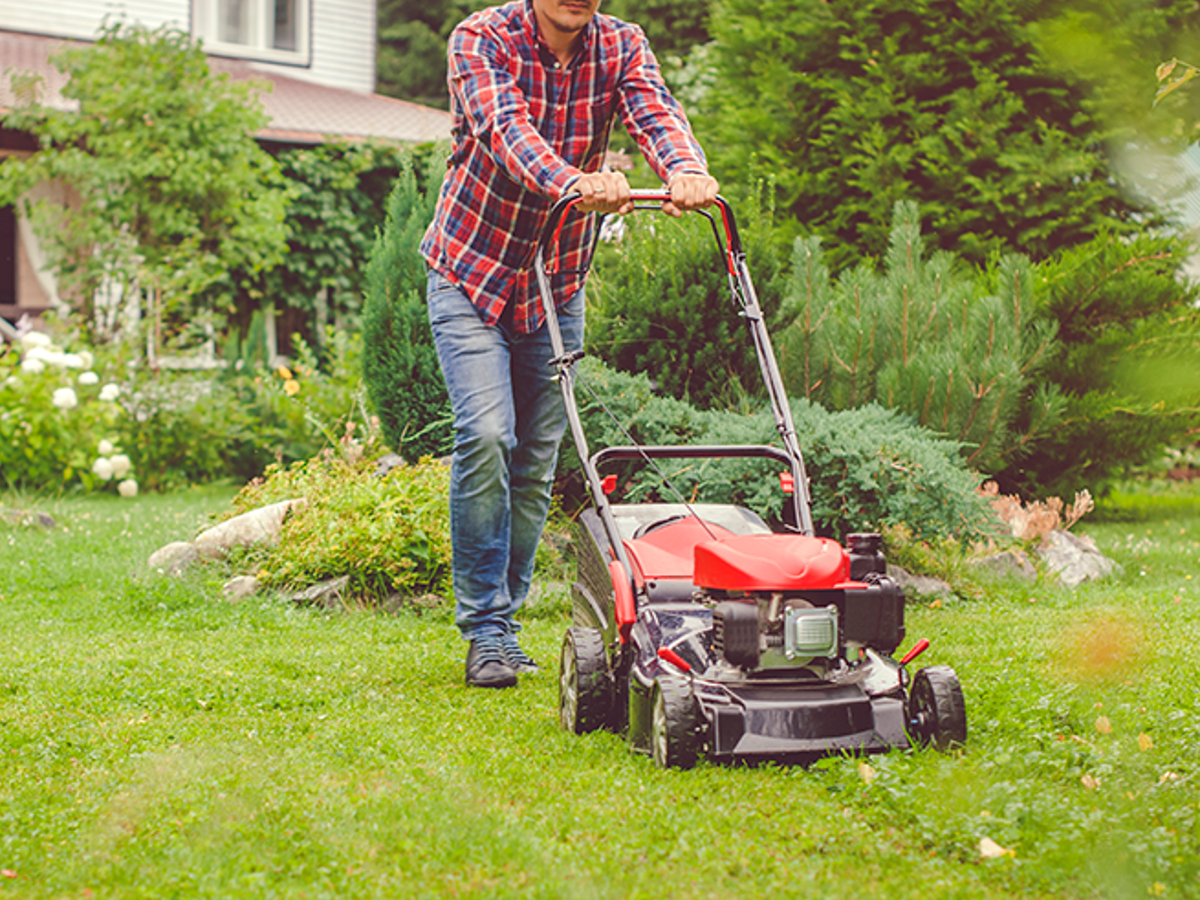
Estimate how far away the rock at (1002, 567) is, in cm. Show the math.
Opposite edges: (967, 562), (1036, 567)
Actual span ≈ 25.4 cm
Span in the image = √((1036 - 967)² + (567 - 562)²) = 69 px
Focal length ≈ 1830 px
Distance from the camera = focal length × actual span / span in the image = 1830 × 25.4 / 69 = 673.7 cm
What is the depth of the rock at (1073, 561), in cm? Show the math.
Opposite edges: (1045, 563), (1118, 563)
Actual span ≈ 28.1 cm
Span in the image = 1118 - 1045 = 73 px
Distance from the camera = focal length × actual span / span in the image = 1830 × 28.1 / 73 = 704.4 cm
